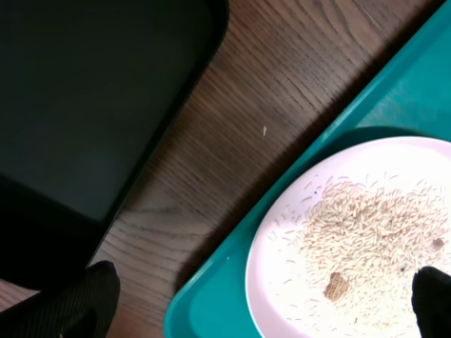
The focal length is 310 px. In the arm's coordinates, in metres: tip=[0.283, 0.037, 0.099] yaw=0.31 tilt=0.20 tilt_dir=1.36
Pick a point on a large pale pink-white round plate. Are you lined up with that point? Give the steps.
Large pale pink-white round plate: pixel (411, 158)
Spot straight below the gripper: (250, 174)
Gap right in the image ≈ 0.098 m
Gap up in the image ≈ 0.014 m
Image right, in the arm's axes = (cos(yaw), sin(yaw)) = (cos(0.31), sin(0.31)) = (0.952, 0.305)
Image up, in the arm's axes = (-sin(yaw), cos(yaw)) = (-0.305, 0.952)
Move = gap right · image right + gap up · image up = 0.098 · (0.952, 0.305) + 0.014 · (-0.305, 0.952) = (0.089, 0.043) m
Goal = tip + move = (0.283, 0.037) + (0.089, 0.043) = (0.372, 0.080) m
Distance to move = √(0.089² + 0.043²) = 0.099 m
Lined up (within 0.02 m)? 0.099 ≥ 0.02, so no
